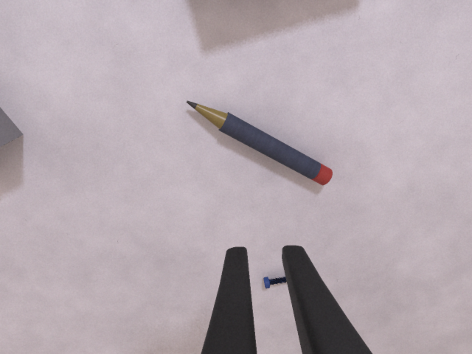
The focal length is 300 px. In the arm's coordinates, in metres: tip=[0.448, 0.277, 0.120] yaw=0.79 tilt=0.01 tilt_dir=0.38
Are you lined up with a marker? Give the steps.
Marker: pixel (265, 144)
Going straight down, the gripper lands at: (244, 142)
Gap right in the image ≈ 0.013 m
Gap up in the image ≈ -0.001 m
Image right, in the arm's axes = (cos(yaw), sin(yaw)) = (cos(0.79), sin(0.79)) = (0.704, 0.710)
Image up, in the arm's axes = (-sin(yaw), cos(yaw)) = (-0.710, 0.704)
Move = gap right × image right + gap up × image up = 0.013 × (0.704, 0.710) + (-0.001) × (-0.710, 0.704) = (0.010, 0.009) m
Goal = tip + move = (0.448, 0.277) + (0.010, 0.009) = (0.458, 0.286) m
Distance to move = √(0.010² + 0.009²) = 0.013 m
Lined up (within 0.02 m)? 0.013 < 0.02, so yes
